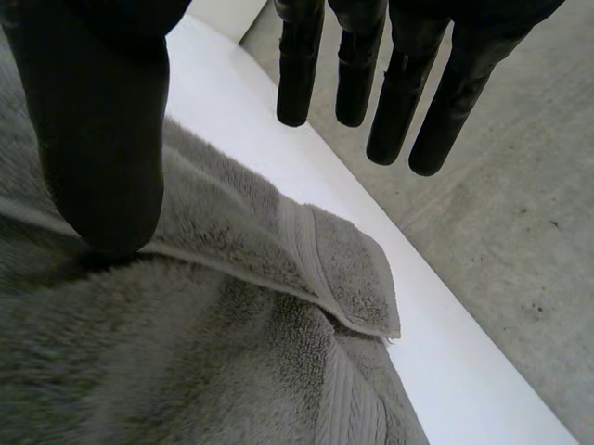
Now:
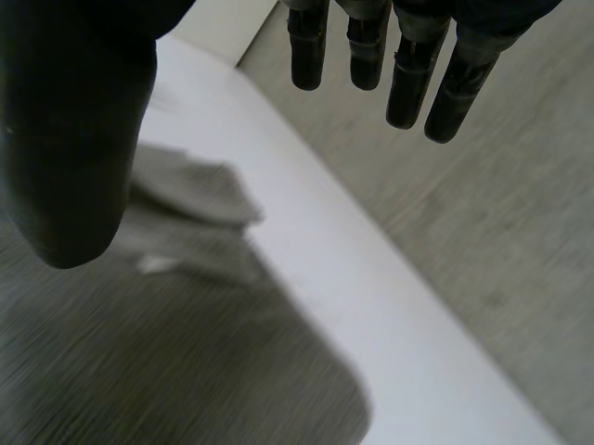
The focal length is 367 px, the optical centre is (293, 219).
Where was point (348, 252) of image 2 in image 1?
[418, 292]
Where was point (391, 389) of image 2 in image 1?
out of view
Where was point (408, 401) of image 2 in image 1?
out of view
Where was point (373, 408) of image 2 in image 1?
out of view
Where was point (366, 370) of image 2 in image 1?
out of view
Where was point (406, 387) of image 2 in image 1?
out of view
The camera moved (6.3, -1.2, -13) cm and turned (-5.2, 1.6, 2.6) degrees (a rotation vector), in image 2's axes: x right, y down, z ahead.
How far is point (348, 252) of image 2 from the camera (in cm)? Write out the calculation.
Match in image 1: (418, 292)
Lens distortion: small
Without the rotation = (418, 292) rotated by (5.2, -1.6, -2.6) degrees = (407, 252)
Disparity in x = 407 − 348 = 59 px
Pixels from centre = 407 − 293 = 114 px
Depth = (focal length × move right − pixels from centre × move ahead) / disparity = (367 × 6.3 − 114 × (-13)) / 59 = (2312.1 − (-1482)) / 59 = 3794.1 / 59 = 64.3 cm
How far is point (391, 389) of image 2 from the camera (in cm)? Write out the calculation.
Match in image 1: out of view, so can't triangulate
Depth by eye ≈ 48.7 cm
